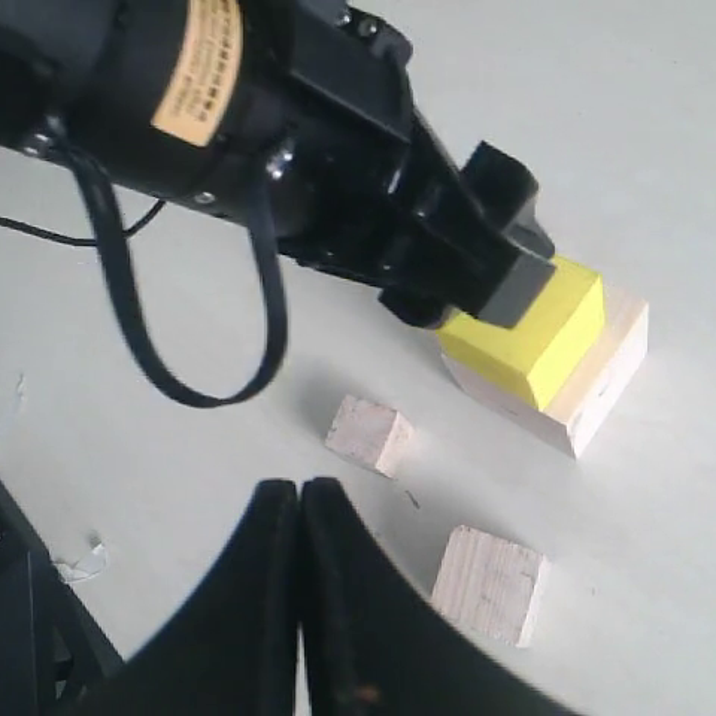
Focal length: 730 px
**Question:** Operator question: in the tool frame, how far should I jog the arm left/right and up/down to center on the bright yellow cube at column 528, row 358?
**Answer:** Right: 0.112 meters / down: 0.059 meters

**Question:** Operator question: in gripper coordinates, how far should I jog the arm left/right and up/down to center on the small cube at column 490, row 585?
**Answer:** Right: 0.109 meters / down: 0.196 meters

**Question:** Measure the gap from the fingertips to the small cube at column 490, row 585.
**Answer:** About 0.318 meters

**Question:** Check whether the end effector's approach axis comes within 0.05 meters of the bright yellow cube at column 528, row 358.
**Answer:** No

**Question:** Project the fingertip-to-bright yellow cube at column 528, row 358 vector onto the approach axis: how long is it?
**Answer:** About 0.215 meters

